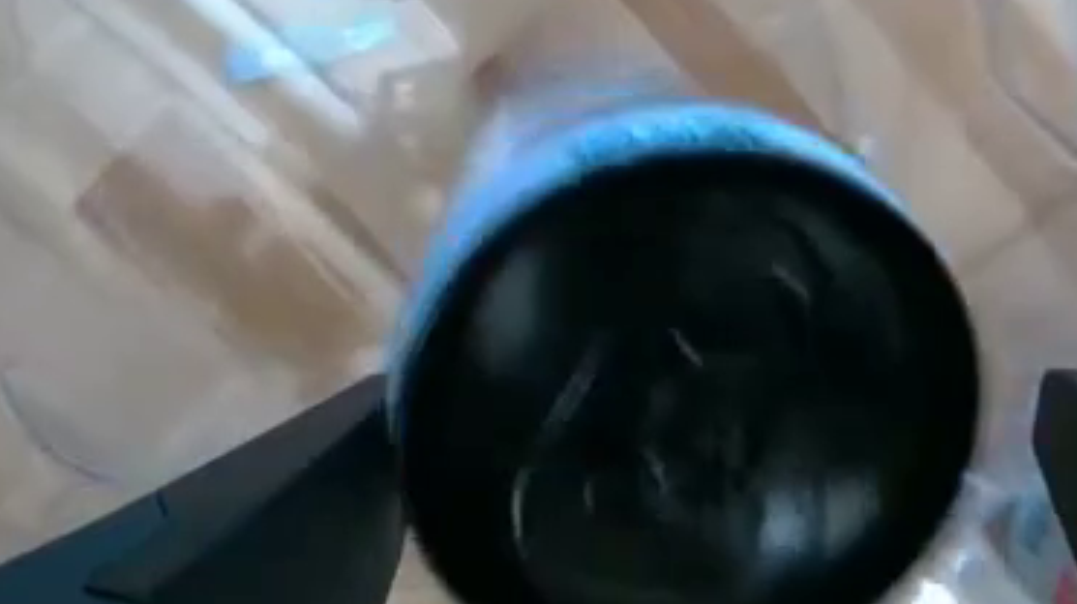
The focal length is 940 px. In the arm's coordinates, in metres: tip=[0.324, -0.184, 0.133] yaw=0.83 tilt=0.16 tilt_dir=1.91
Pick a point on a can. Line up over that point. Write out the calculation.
Can: at (686, 399)
Going straight down, the gripper lands at: (740, 405)
Gap right in the image ≈ -0.009 m
Gap up in the image ≈ 0.008 m
Image right, in the arm's axes = (cos(yaw), sin(yaw)) = (cos(0.83), sin(0.83)) = (0.675, 0.738)
Image up, in the arm's axes = (-sin(yaw), cos(yaw)) = (-0.738, 0.675)
Move = gap right * image right + gap up * image up = -0.009 * (0.675, 0.738) + 0.008 * (-0.738, 0.675) = (-0.012, -0.001) m
New position = tip + move = (0.324, -0.184) + (-0.012, -0.001) = (0.312, -0.185) m
Length of the move = sqrt((-0.012)^2 + (-0.001)^2) = 0.012 m
Lined up before the move (within 0.02 m)? 0.012 < 0.02, so yes
